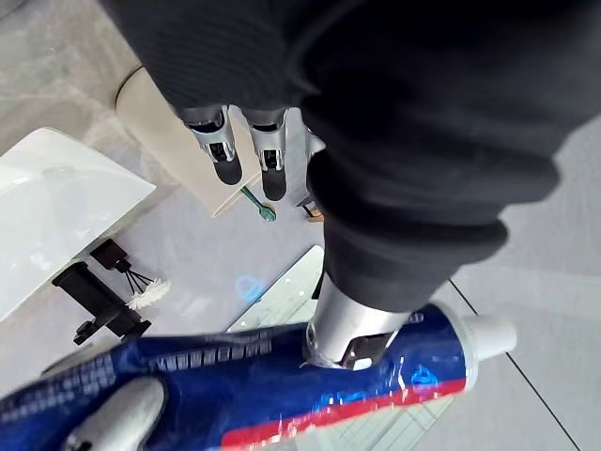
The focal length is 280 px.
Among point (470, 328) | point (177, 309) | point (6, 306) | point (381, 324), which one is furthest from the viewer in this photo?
point (177, 309)

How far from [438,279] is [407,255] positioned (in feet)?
0.049

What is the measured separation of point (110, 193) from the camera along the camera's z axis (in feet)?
1.424

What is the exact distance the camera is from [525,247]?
832mm

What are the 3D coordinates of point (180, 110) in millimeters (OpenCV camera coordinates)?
(-43, -43, 96)

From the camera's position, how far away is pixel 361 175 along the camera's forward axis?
0.061m

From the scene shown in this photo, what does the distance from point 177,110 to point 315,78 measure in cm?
6.1

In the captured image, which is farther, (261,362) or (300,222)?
(300,222)

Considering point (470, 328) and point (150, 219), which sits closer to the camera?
point (470, 328)

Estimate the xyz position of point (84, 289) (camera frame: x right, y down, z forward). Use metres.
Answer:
(-0.355, 0.083, 0.454)

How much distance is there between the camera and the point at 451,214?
0.062 meters

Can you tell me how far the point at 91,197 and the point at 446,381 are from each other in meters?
0.505

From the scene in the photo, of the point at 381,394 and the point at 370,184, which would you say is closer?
the point at 370,184

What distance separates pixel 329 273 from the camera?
0.273 ft

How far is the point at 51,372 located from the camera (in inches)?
3.73

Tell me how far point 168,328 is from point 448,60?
25.22 inches

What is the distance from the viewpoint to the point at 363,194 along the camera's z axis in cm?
6.4

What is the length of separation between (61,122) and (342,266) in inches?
9.56

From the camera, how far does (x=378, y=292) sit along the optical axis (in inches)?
2.97

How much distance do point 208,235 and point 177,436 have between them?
0.520 meters

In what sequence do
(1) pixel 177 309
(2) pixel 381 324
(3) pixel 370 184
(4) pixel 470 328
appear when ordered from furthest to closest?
(1) pixel 177 309 > (4) pixel 470 328 > (2) pixel 381 324 > (3) pixel 370 184

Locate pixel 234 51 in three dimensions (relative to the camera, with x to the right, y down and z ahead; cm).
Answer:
(-1.7, -4.2, 6.4)

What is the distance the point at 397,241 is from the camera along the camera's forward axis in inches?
2.48
